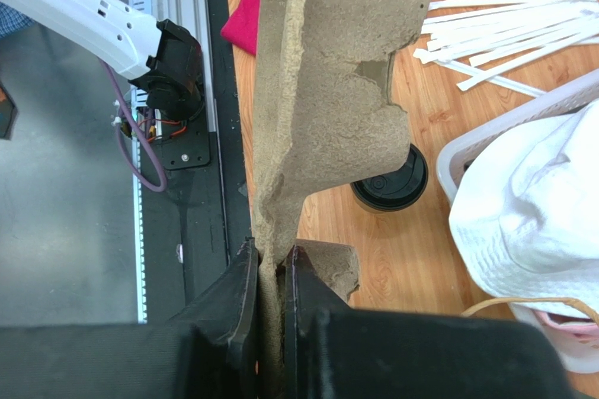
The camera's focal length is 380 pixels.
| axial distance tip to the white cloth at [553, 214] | 4.5 inches |
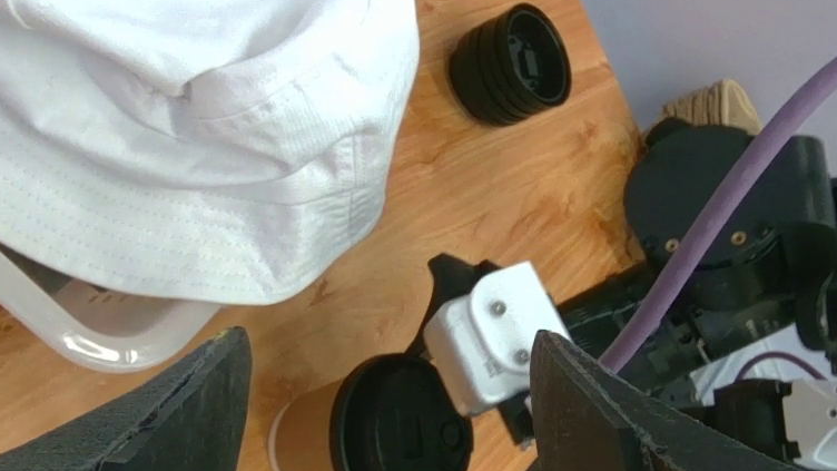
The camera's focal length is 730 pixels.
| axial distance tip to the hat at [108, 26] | 4.6 inches |
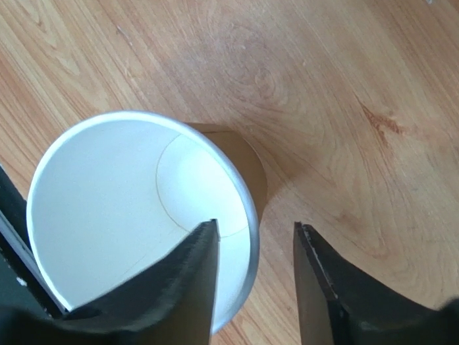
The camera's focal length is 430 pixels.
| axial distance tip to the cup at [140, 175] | 2.3 inches |
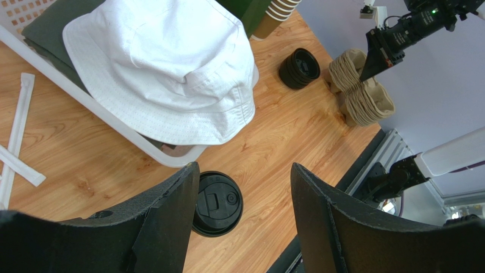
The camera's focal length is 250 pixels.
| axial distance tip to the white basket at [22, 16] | 11.0 inches |
